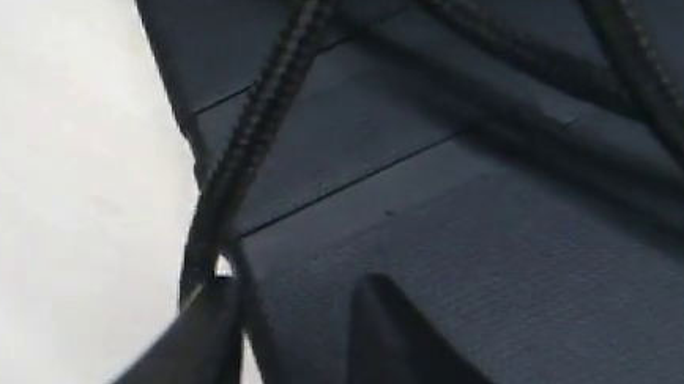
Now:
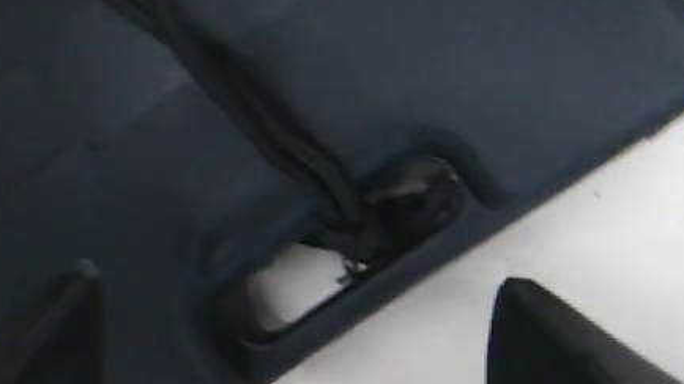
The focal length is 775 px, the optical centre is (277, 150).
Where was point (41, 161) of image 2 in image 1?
[451, 122]
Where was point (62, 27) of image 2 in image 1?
out of view
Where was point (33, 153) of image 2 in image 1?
[439, 110]
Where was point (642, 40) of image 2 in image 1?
out of view
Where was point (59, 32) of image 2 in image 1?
out of view
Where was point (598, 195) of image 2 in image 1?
out of view
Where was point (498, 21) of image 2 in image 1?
out of view
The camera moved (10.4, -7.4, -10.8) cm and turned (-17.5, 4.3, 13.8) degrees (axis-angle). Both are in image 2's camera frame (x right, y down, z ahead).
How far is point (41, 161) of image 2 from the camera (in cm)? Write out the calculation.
Match in image 1: (451, 122)
Lens distortion: small
Without the rotation = (451, 122) rotated by (17.5, -4.3, -13.8) degrees = (359, -158)
Parallax in y = -158 - 161 = -319 px
Pixels from centre = -158 - 150 = -308 px
Depth = (focal length * move down - pixels from centre * move ahead) / parallax = (775 * (-7.4) - (-308) * (-10.8)) / (-319) = (-5735 - 3326.4) / (-319) = -9061.4 / (-319) = 28.4 cm
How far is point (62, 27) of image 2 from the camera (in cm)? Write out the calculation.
Match in image 1: out of view, so can't triangulate
Estimated depth ~ 28.2 cm
